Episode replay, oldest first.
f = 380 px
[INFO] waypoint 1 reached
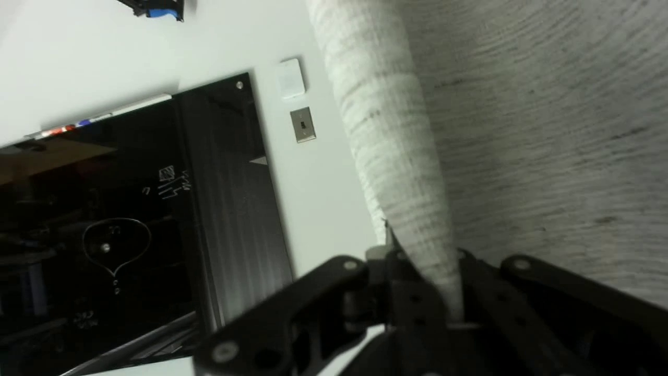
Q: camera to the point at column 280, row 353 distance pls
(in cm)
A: approximately 8.7 cm
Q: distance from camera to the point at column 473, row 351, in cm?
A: approximately 8.7 cm
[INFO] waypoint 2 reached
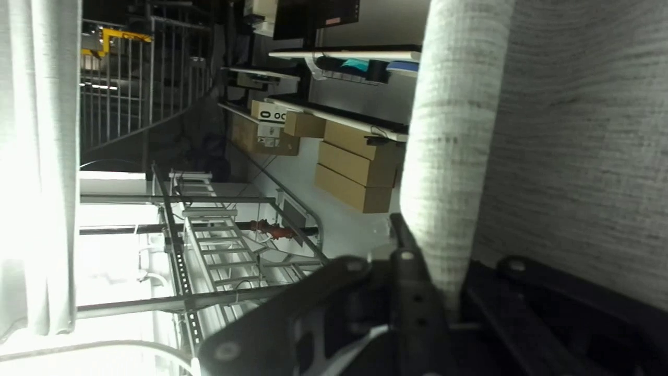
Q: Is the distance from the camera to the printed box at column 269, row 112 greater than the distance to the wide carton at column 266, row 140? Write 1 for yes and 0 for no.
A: 0
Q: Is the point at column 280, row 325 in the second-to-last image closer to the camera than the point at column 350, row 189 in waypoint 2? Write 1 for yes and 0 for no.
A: 1
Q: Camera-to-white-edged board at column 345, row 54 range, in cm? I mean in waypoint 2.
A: approximately 217.4 cm
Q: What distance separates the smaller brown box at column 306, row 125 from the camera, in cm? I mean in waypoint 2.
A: approximately 248.6 cm
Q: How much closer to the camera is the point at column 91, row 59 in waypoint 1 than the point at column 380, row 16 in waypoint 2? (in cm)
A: 133.8 cm
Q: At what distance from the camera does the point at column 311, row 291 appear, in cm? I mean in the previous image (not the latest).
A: approximately 10.7 cm
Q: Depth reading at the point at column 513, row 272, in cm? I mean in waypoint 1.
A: approximately 11.7 cm
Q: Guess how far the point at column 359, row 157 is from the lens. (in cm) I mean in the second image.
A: approximately 201.7 cm
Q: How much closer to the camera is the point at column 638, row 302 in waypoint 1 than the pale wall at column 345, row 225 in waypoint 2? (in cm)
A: 288.7 cm
